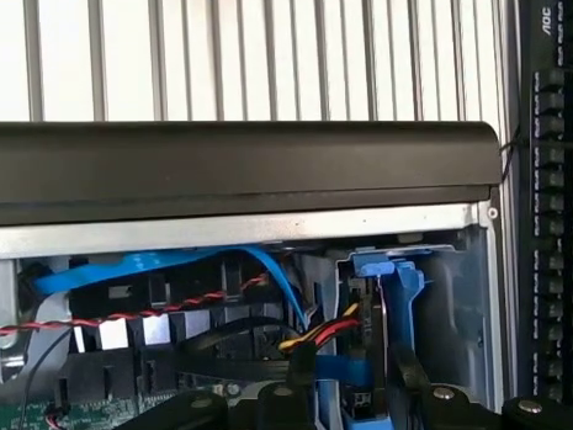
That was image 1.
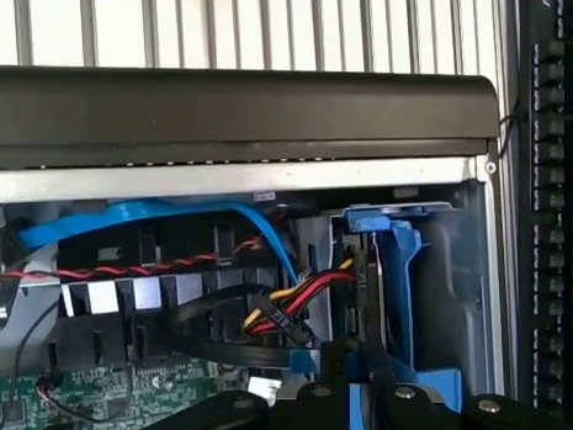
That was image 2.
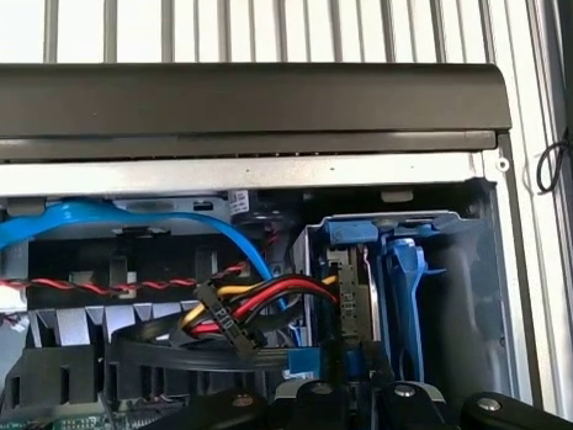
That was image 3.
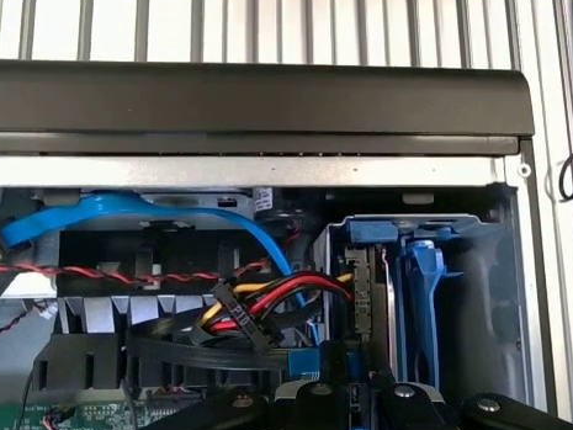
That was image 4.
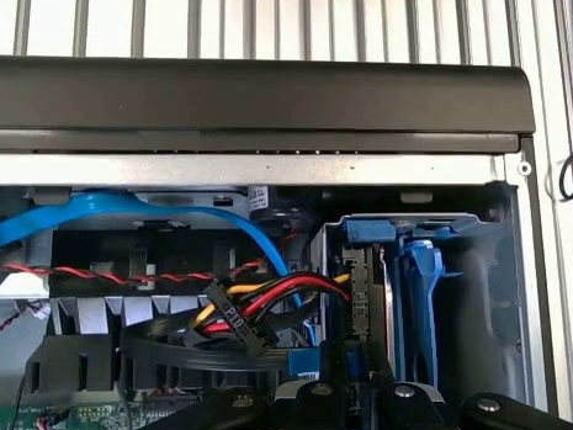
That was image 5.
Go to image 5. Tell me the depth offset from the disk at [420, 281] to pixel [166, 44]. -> 16.2 cm
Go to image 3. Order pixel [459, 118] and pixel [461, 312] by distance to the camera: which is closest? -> pixel [459, 118]
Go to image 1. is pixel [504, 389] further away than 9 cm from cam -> yes
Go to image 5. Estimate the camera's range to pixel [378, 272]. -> 17.8 cm
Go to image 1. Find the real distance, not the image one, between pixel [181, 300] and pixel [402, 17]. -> 29.7 cm
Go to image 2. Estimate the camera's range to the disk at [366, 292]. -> 20.9 cm
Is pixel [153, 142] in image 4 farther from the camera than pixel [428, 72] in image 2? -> no
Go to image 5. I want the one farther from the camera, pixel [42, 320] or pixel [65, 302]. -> pixel [42, 320]
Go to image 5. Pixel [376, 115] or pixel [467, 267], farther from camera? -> pixel [467, 267]
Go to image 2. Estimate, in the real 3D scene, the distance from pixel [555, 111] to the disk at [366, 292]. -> 28.3 cm
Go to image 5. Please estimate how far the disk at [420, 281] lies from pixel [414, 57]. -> 22.9 cm
